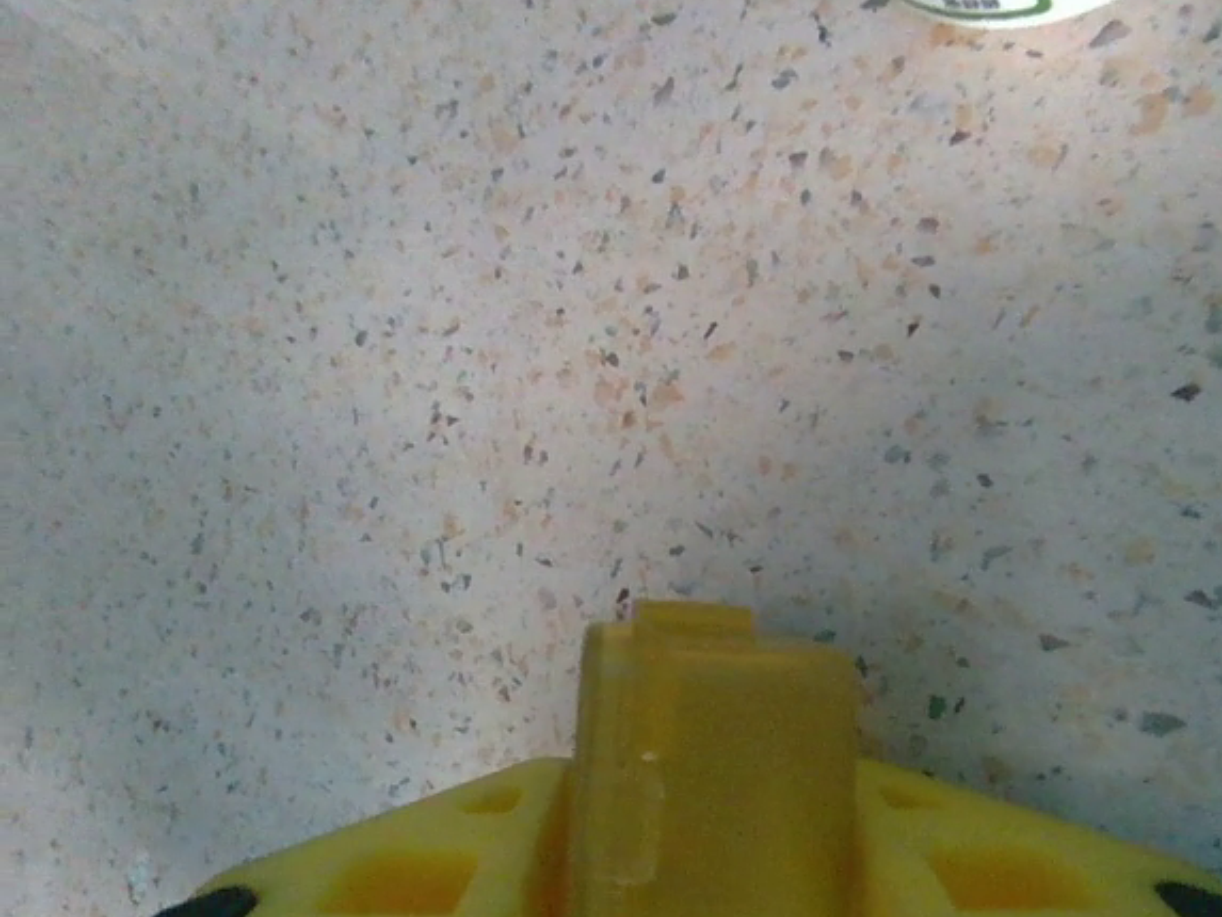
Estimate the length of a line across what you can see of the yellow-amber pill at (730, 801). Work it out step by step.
Physical size ≈ 2.5 cm
Opposite edges: (575, 794), (854, 807)
Apparent size = √((854 − 575)² + (807 − 794)²) = 279 px
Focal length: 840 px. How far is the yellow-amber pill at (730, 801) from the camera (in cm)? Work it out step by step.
Distance from the camera = focal length × physical size / apparent size = 840 × 2.5 / 279 = 7.5 cm
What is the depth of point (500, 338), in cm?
13.3
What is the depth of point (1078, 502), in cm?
8.5
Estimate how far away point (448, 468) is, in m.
0.136
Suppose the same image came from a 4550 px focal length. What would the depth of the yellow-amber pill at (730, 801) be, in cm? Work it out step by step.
Distance from the camera = focal length × physical size / apparent size = 4550 × 2.5 / 279 = 40.8 cm
